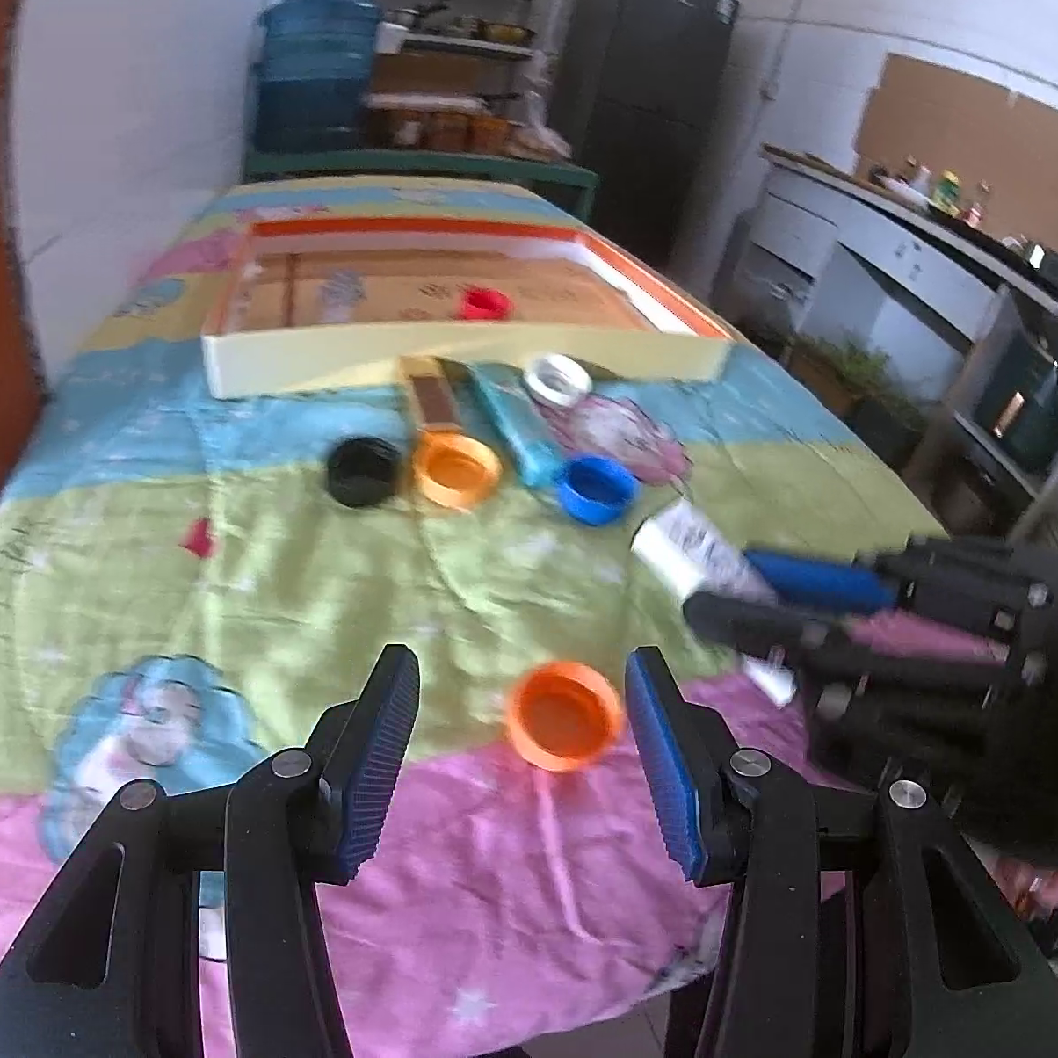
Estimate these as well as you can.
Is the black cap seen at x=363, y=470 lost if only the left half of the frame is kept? no
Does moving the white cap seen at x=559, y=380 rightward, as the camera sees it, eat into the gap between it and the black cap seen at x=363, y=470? no
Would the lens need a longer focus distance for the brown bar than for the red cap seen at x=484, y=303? no
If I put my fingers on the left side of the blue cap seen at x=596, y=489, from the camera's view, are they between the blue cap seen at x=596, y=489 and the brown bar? yes
